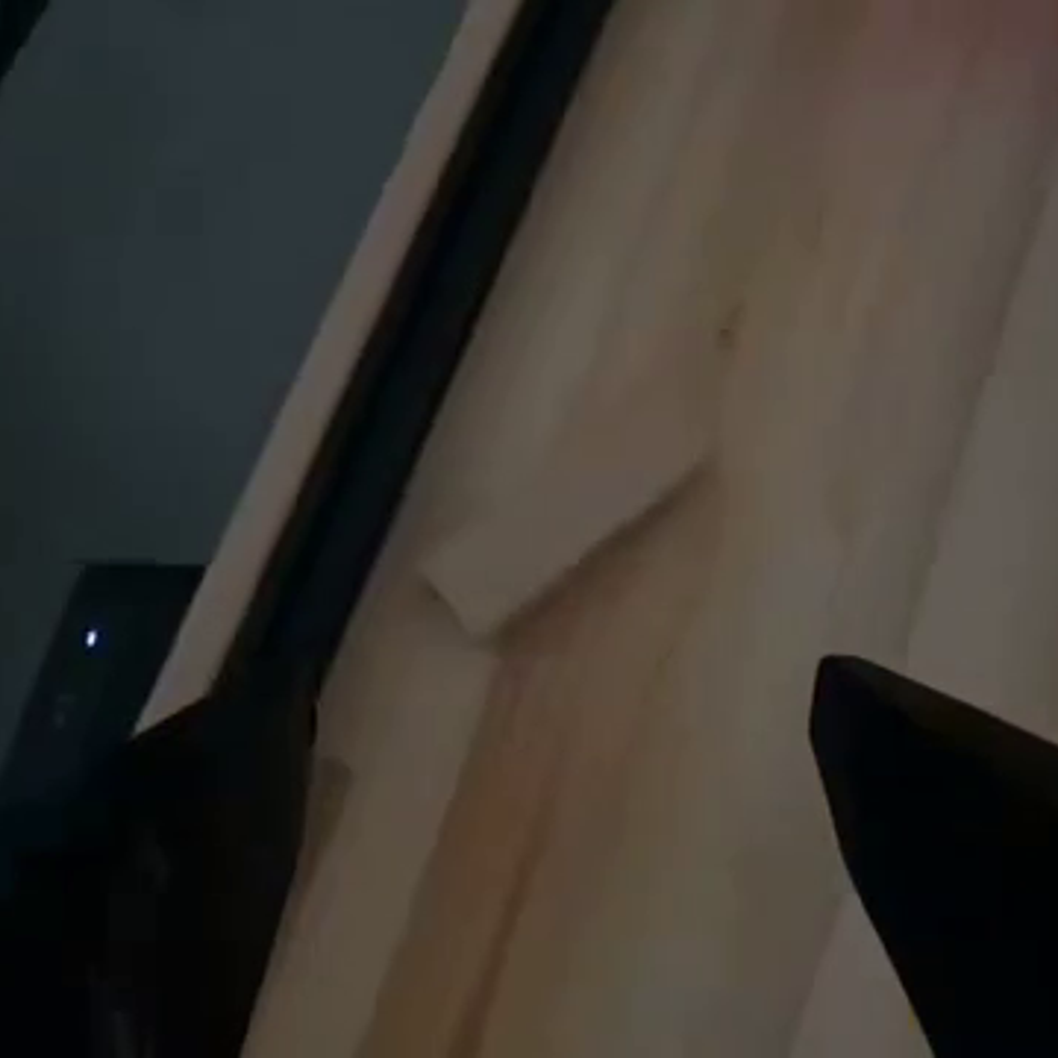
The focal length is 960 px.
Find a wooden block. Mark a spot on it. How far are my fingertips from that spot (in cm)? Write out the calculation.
Where the fingertips would meet: pixel (579, 704), depth: about 11.0 cm
Wooden block: pixel (624, 465), depth: about 24.2 cm
Forward = object depth - fingertip depth = 24.2 - 11.0 = 13.2 cm
Right of the fingertips: about 2.4 cm
Down from the fingertips: about -3.7 cm
Straight-line distance = sqrt(forward^2 + right^2 + down^2) = sqrt(13.2^2 + 2.4^2 + (-3.7)^2) = 13.9 cm
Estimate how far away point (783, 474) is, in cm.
24.1
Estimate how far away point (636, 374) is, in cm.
25.2
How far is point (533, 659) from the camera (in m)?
0.237
